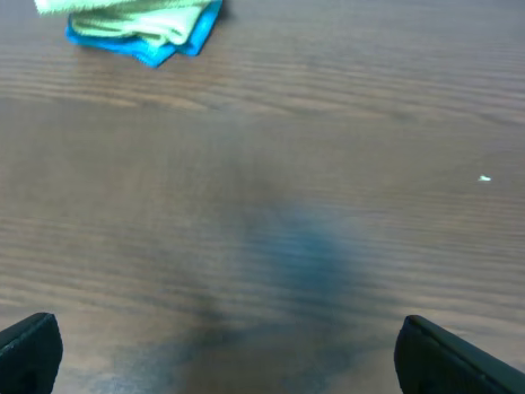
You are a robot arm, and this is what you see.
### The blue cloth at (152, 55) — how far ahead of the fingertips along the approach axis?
About 30.5cm.

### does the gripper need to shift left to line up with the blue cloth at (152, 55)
Yes.

